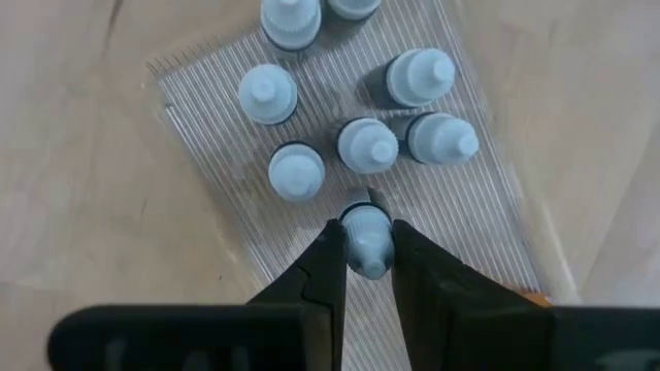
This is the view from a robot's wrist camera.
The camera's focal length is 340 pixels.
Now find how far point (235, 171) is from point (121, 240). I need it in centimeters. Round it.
Estimated: 5 cm.

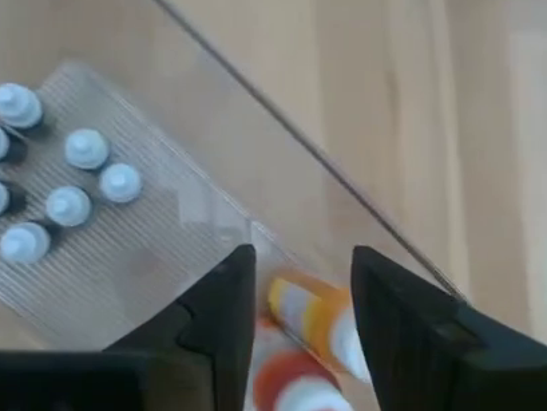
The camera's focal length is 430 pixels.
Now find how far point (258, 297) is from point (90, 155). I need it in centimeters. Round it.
Estimated: 12 cm.

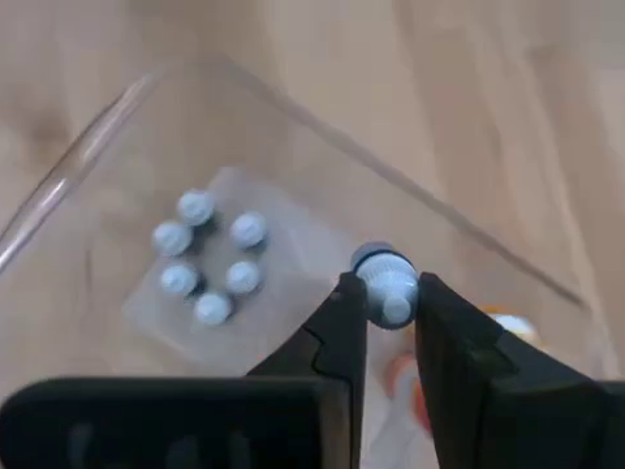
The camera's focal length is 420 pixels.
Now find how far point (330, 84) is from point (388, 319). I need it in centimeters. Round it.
Estimated: 24 cm.

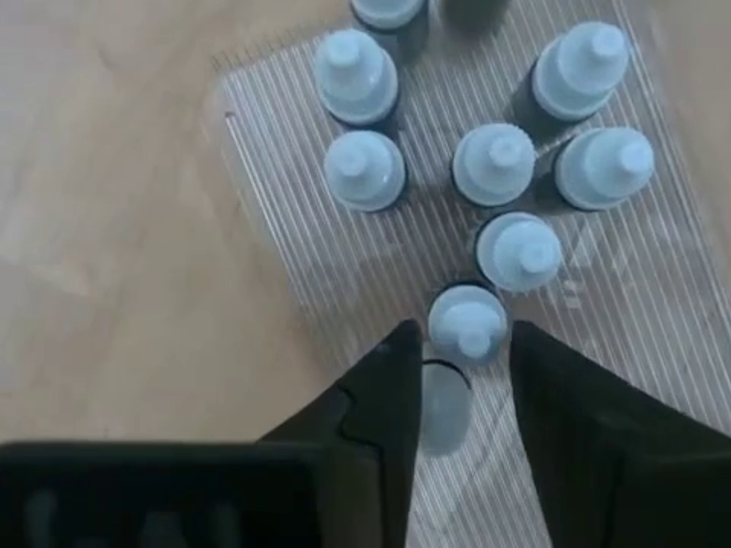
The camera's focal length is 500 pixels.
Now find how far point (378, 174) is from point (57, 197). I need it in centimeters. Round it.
Estimated: 10 cm.

